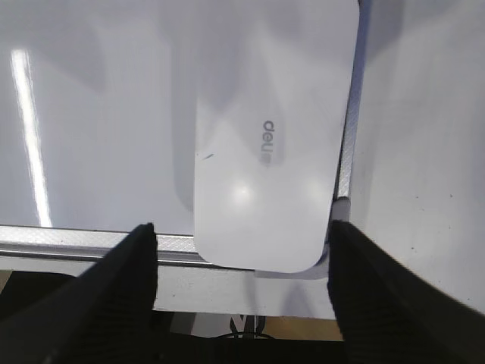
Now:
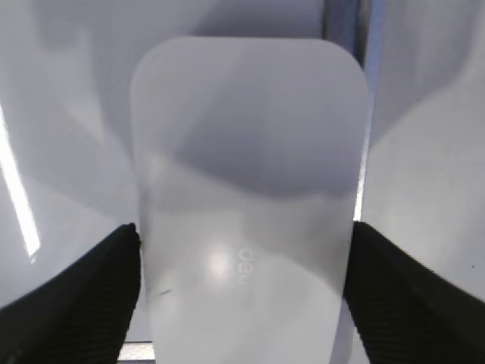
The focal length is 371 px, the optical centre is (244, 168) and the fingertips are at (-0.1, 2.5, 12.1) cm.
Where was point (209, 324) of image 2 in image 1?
[240, 178]
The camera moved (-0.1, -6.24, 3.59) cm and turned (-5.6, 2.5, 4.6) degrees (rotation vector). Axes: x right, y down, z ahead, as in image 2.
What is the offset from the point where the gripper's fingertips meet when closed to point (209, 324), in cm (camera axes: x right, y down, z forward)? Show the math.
Match in image 1: (240, 178)
Lens distortion: small
With the camera's turn undone = (240, 178) rotated by (5.6, -2.5, -4.6) degrees = (223, 143)
Parallax in y = 143 - 324 = -181 px
Pixels from centre = 143 - 168 = -25 px
Depth = (focal length · move down - pixels from centre · move ahead) / parallax = (371 · (-6.24) - (-25) · 3.59) / (-181) = (-2315.04 - (-89.75)) / (-181) = -2225.29 / (-181) = 12.3 cm
Right of the camera = (x - centre x) · depth / focal length = (209 - 244) · 12.3 / 371 = -1.2 cm
Down from the camera = (y - centre y) · depth / focal length = (324 - 168) · 12.3 / 371 = 5.2 cm
Offset = (right, down, depth) - fingertips = (-1.2, 5.2, 12.3) - (-0.1, 2.5, 12.1) = (-1.1, 2.7, 0.2) cm
Between the fingers? no
